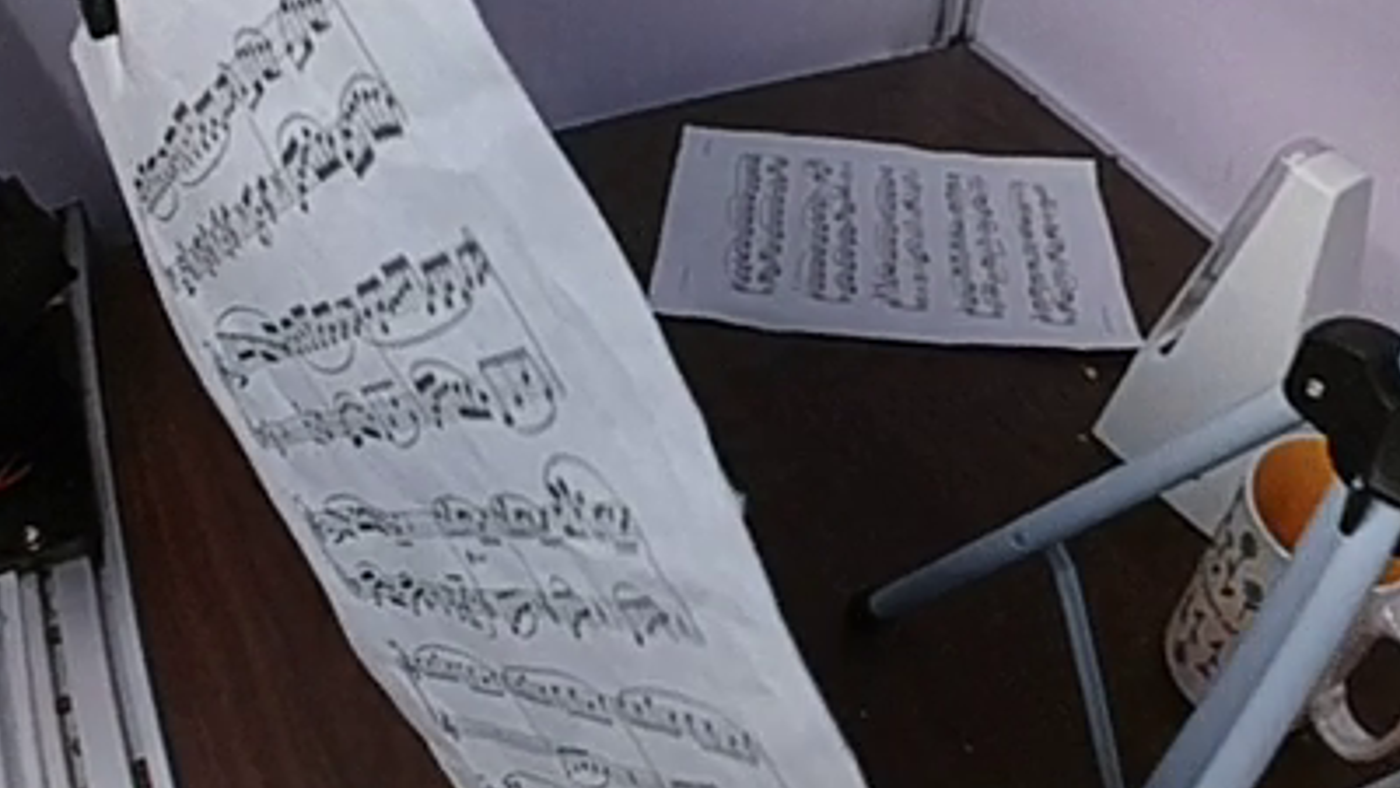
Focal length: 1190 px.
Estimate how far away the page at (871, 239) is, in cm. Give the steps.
Real size ≈ 29.2 cm
Edges: (668, 223), (1114, 260)
Apparent size = √((1114 - 668)² + (260 - 223)²) = 448 px
Depth = focal length · real size / apparent size = 1190 · 29.2 / 448 = 77.6 cm
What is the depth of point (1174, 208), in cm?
82.8
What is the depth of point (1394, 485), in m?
0.234
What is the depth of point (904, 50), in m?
1.008
